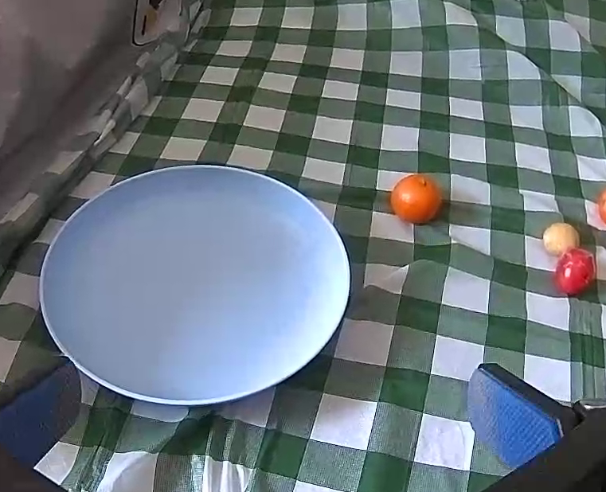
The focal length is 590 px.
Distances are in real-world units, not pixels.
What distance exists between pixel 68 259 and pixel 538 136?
1.352 feet

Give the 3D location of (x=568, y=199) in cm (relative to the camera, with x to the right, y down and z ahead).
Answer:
(22.3, -3.8, 46.5)

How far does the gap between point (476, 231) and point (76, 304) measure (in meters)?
0.29

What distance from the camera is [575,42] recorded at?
530 millimetres

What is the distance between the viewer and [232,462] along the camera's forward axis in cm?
30.6

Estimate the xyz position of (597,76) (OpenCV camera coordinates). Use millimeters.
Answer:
(300, -169, 533)

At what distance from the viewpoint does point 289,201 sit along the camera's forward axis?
417 millimetres

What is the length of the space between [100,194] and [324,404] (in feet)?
0.69

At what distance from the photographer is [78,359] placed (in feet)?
1.06

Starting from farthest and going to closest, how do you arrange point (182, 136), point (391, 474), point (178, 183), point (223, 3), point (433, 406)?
point (223, 3) → point (182, 136) → point (178, 183) → point (433, 406) → point (391, 474)

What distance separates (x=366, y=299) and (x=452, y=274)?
2.59 inches

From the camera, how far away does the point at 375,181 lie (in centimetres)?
47.3

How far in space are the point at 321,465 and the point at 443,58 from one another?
42.0 cm

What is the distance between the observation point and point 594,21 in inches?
22.33

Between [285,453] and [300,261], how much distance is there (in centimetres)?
13.1

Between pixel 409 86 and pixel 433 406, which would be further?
pixel 409 86

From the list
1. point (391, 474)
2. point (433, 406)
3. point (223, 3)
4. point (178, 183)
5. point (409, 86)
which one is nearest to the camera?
point (391, 474)

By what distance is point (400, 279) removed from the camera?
0.40m

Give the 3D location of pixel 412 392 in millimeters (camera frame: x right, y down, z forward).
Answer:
(65, 86, 339)

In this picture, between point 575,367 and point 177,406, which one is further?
point 575,367

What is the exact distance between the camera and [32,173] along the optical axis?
42.4 cm

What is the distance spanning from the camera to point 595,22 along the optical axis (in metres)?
0.57

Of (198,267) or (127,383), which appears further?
(198,267)
